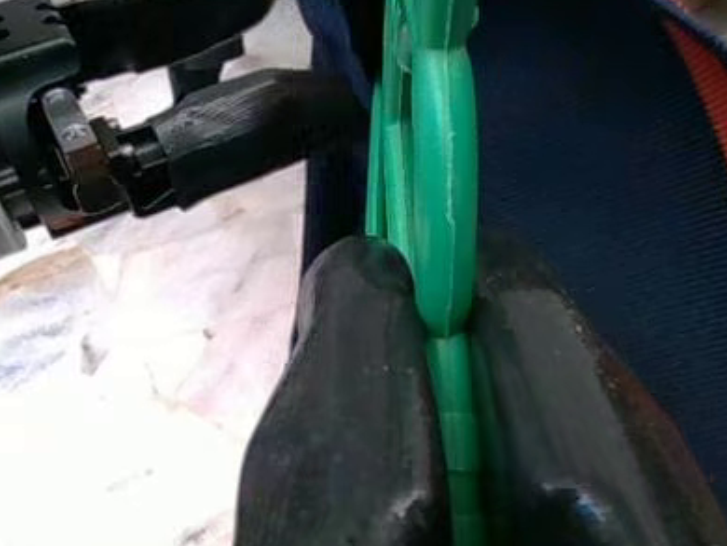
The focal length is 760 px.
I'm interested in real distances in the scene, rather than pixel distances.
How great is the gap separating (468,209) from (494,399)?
0.018 meters

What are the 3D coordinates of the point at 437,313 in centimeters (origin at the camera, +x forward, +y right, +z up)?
(7.1, 0.7, -0.4)

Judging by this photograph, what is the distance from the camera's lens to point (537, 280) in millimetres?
73

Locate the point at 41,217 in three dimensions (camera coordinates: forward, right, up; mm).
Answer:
(209, -90, 15)

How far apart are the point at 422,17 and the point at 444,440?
0.126 feet

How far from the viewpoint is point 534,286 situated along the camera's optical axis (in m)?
0.072

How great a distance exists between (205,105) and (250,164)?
0.067 ft

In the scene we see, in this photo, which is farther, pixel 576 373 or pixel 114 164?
pixel 114 164

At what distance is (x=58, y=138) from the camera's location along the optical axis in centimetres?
19.4

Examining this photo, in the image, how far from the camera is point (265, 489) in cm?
6.1

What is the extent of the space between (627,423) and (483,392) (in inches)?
0.49

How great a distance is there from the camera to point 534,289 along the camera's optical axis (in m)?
0.071

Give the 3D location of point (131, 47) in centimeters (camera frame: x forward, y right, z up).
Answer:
(22.8, -7.0, 6.7)

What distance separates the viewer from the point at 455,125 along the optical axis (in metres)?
0.069

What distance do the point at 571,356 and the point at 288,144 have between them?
0.524ft

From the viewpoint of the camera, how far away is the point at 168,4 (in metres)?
0.233

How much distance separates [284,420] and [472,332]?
20 mm

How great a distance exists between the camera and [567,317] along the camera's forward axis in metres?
0.068

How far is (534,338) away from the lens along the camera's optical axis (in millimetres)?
65

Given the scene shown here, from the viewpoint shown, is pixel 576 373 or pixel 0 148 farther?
pixel 0 148
